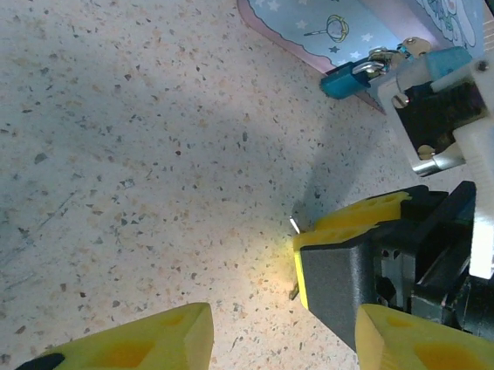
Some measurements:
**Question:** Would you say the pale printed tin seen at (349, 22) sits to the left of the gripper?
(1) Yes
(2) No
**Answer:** 2

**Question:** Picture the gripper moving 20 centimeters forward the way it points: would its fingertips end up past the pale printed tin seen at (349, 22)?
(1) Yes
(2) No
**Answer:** 1

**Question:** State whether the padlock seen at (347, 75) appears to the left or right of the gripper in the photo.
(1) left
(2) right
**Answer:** 2

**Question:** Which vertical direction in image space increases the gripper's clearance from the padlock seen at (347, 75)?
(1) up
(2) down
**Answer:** 2

